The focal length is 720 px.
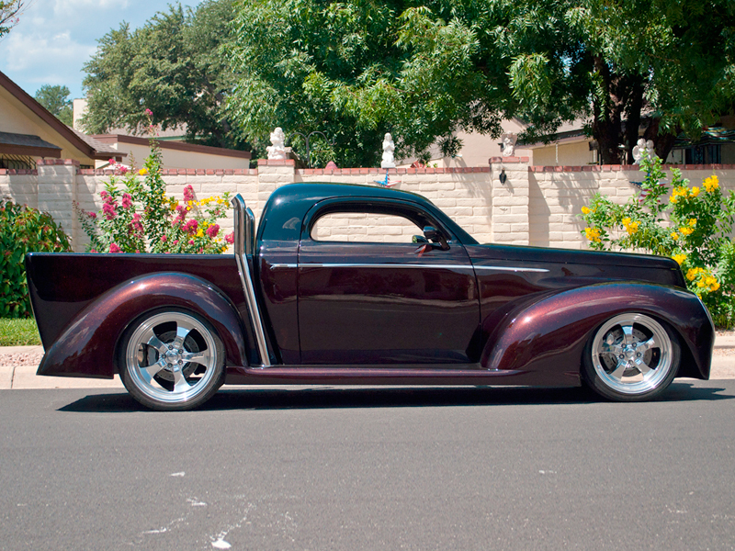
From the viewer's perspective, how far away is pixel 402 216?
597 cm

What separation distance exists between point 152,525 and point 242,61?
1681 centimetres

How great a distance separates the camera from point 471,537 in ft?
10.4

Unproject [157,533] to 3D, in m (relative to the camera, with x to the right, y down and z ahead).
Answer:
(-0.93, 1.14, 3.21)

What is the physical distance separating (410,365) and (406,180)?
22.3 feet

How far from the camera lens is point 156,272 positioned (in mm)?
5438

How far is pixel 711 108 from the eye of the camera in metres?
10.3

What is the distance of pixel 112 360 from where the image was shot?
208 inches

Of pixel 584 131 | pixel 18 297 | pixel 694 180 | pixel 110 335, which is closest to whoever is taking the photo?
pixel 110 335

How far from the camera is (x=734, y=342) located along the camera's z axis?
819 cm

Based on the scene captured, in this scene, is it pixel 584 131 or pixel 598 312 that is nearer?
pixel 598 312

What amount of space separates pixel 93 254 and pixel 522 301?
3.28 meters

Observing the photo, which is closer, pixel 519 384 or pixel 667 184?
pixel 519 384

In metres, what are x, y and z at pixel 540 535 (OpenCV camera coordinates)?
(0.76, 1.14, 3.17)

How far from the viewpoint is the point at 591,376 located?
555 cm

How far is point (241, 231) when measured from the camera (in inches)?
213

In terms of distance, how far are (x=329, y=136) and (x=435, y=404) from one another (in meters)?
12.7

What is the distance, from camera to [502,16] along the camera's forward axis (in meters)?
13.1

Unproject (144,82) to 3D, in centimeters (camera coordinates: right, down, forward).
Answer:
(-1269, -1102, 4128)

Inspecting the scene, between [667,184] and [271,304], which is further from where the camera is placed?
[667,184]

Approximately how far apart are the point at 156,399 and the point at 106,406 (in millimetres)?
706

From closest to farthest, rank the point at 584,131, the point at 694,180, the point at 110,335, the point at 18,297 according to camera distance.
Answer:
the point at 110,335
the point at 18,297
the point at 694,180
the point at 584,131

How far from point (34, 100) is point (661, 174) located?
1557 cm
